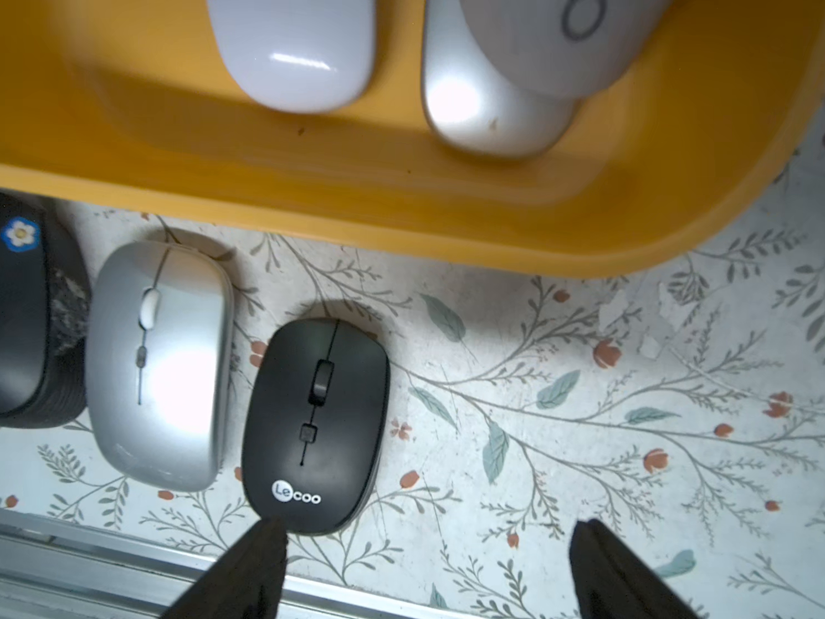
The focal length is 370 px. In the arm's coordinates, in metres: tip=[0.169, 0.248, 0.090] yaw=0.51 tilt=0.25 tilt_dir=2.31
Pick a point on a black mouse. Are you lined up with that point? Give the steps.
Black mouse: at (321, 389)
Going straight down, the gripper lands at: (445, 397)
Offset right in the picture ≈ -0.052 m
Offset up in the picture ≈ 0.012 m
Picture right, in the arm's axes = (cos(yaw), sin(yaw)) = (cos(0.51), sin(0.51)) = (0.873, 0.488)
Picture up, in the arm's axes = (-sin(yaw), cos(yaw)) = (-0.488, 0.873)
Move = offset right × picture right + offset up × picture up = -0.052 × (0.873, 0.488) + 0.012 × (-0.488, 0.873) = (-0.051, -0.015) m
Target = tip + move = (0.169, 0.248) + (-0.051, -0.015) = (0.118, 0.233) m
Distance to move = √((-0.051)² + (-0.015)²) = 0.053 m
Lined up (within 0.02 m)? 0.053 ≥ 0.02, so no
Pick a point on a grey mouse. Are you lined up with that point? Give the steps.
Grey mouse: at (162, 308)
Going straight down, the gripper lands at: (445, 397)
Offset right in the picture ≈ -0.116 m
Offset up in the picture ≈ 0.042 m
Picture right, in the arm's axes = (cos(yaw), sin(yaw)) = (cos(0.51), sin(0.51)) = (0.873, 0.488)
Picture up, in the arm's axes = (-sin(yaw), cos(yaw)) = (-0.488, 0.873)
Move = offset right × picture right + offset up × picture up = -0.116 × (0.873, 0.488) + 0.042 × (-0.488, 0.873) = (-0.122, -0.020) m
Target = tip + move = (0.169, 0.248) + (-0.122, -0.020) = (0.047, 0.228) m
Distance to move = √((-0.122)² + (-0.020)²) = 0.124 m
Lined up (within 0.02 m)? 0.124 ≥ 0.02, so no
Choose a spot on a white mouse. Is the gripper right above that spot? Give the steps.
White mouse: at (295, 47)
Going straight down, the gripper lands at: (445, 397)
Offset right in the picture ≈ -0.051 m
Offset up in the picture ≈ 0.126 m
Picture right, in the arm's axes = (cos(yaw), sin(yaw)) = (cos(0.51), sin(0.51)) = (0.873, 0.488)
Picture up, in the arm's axes = (-sin(yaw), cos(yaw)) = (-0.488, 0.873)
Move = offset right × picture right + offset up × picture up = -0.051 × (0.873, 0.488) + 0.126 × (-0.488, 0.873) = (-0.106, 0.085) m
Target = tip + move = (0.169, 0.248) + (-0.106, 0.085) = (0.063, 0.333) m
Distance to move = √((-0.106)² + 0.085²) = 0.136 m
Lined up (within 0.02 m)? 0.136 ≥ 0.02, so no
